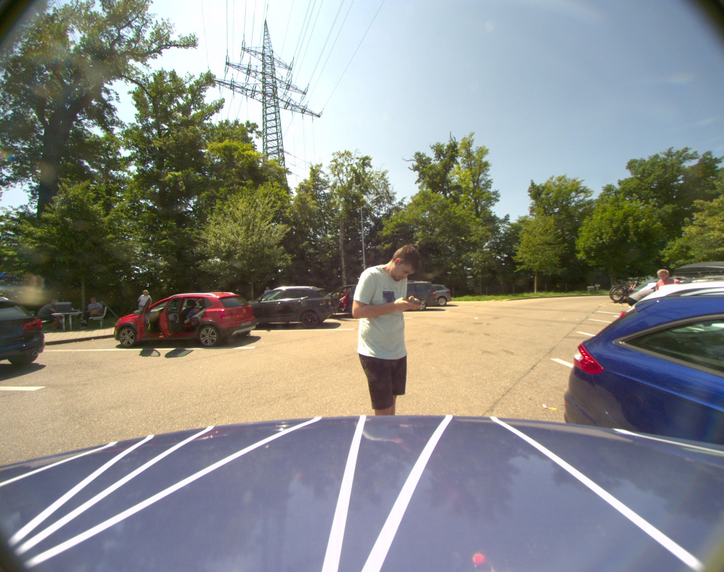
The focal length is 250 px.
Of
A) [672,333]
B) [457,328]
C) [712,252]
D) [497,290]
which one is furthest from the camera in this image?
[497,290]

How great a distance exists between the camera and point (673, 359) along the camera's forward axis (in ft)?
4.45

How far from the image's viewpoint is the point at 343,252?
2552 centimetres

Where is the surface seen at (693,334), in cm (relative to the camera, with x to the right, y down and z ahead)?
(177, 25, 136)

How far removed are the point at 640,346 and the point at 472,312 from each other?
13157 millimetres

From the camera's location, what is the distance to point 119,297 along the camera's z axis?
61.7ft

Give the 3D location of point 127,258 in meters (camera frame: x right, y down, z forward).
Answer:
(-12.00, -1.54, 12.94)

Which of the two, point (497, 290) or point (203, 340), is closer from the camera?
point (203, 340)

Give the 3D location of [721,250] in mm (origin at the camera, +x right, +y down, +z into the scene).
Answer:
(19106, -2014, 13557)

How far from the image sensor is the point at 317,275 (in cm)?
2431

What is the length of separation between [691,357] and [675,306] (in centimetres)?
327

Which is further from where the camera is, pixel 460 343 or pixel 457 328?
pixel 457 328

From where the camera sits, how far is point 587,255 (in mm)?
25890

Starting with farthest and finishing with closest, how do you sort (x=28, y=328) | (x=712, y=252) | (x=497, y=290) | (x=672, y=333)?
1. (x=497, y=290)
2. (x=712, y=252)
3. (x=28, y=328)
4. (x=672, y=333)

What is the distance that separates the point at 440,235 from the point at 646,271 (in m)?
33.4

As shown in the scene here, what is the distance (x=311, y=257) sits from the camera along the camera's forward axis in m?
23.4

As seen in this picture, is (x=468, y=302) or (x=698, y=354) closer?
(x=698, y=354)

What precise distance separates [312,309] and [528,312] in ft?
37.5

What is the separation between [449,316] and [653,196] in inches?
2593

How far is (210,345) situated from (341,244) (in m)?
19.8

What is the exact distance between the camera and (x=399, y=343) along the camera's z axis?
6.89 ft

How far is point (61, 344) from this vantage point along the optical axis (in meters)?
8.04

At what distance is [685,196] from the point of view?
145 ft
